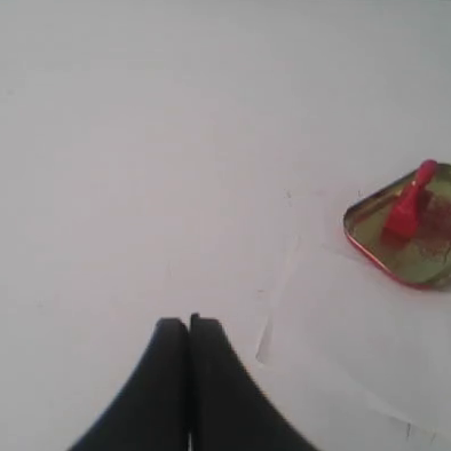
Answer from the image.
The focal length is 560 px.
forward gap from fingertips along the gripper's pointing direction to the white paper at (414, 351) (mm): 198
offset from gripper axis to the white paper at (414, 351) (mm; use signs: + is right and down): [+144, +135]
